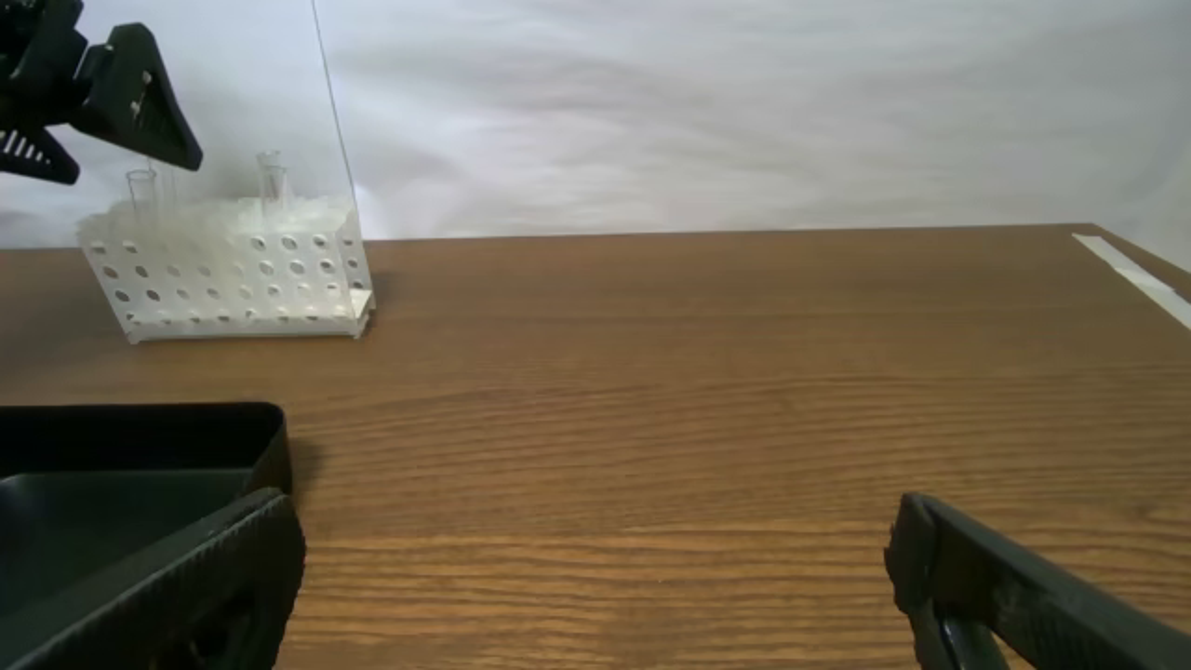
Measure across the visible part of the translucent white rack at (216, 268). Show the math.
Actual size ~ 19.1 cm
Edges: (84, 251), (362, 244)
Apparent size = sqrt((362 - 84)**2 + (251 - 244)**2) = 278 px
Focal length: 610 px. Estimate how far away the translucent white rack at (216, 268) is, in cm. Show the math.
Distance = focal length * actual size / apparent size = 610 * 19.1 / 278 = 41.9 cm
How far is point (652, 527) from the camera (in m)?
0.312
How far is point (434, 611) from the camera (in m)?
0.272
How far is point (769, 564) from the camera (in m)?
0.292
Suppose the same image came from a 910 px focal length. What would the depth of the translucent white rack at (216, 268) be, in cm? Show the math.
Distance = focal length * actual size / apparent size = 910 * 19.1 / 278 = 62.5 cm
